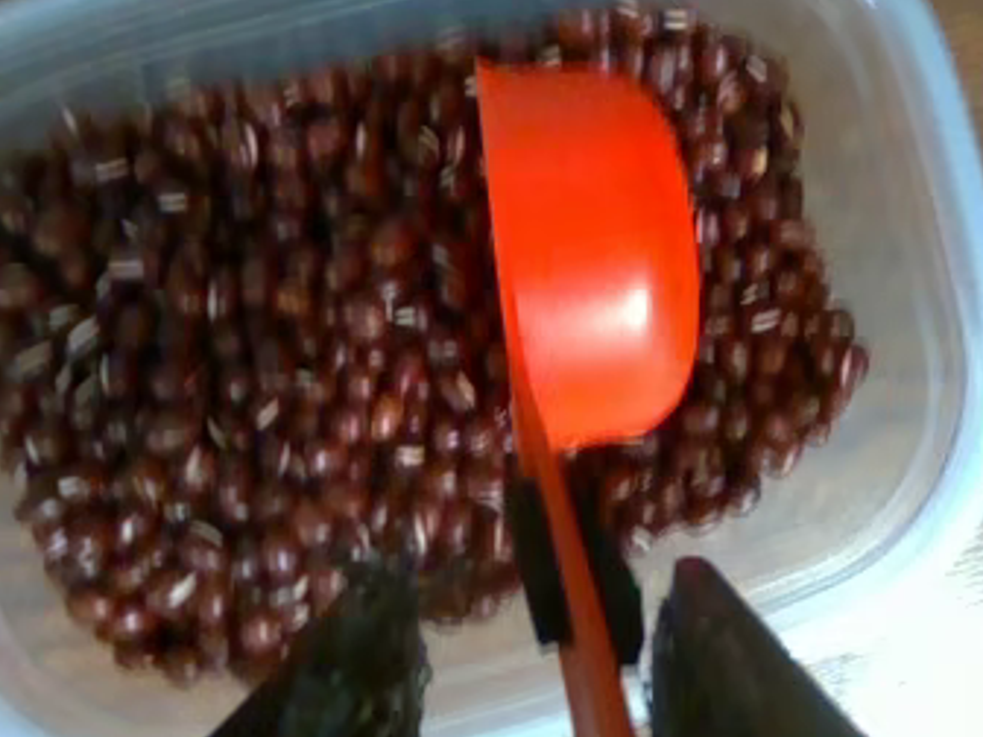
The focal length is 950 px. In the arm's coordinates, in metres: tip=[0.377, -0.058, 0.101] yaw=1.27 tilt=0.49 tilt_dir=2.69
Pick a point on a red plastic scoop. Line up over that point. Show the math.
Red plastic scoop: pixel (589, 182)
Going straight down, the gripper lands at: (521, 485)
Offset right in the picture ≈ 0.008 m
Offset up in the picture ≈ 0.048 m
Picture right, in the arm's axes = (cos(yaw), sin(yaw)) = (cos(1.27), sin(1.27)) = (0.296, 0.955)
Picture up, in the arm's axes = (-sin(yaw), cos(yaw)) = (-0.955, 0.296)
Move = offset right × picture right + offset up × picture up = 0.008 × (0.296, 0.955) + 0.048 × (-0.955, 0.296) = (-0.043, 0.022) m
Target = tip + move = (0.377, -0.058) + (-0.043, 0.022) = (0.334, -0.036) m
Distance to move = √((-0.043)² + 0.022²) = 0.048 m
Lined up before the move (within 0.02 m)? 0.048 ≥ 0.02, so no
